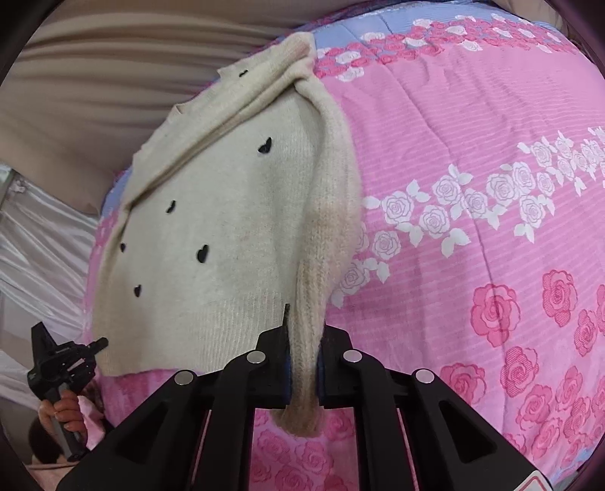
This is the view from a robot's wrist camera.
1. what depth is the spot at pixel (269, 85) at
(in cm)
24.5 cm
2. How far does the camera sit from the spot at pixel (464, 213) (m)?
0.129 m
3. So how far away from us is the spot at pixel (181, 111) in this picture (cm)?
40.6 cm
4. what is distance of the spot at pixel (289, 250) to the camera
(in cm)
17.2 cm
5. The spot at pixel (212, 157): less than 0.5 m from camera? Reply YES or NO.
YES
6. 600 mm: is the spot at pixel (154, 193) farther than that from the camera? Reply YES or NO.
NO
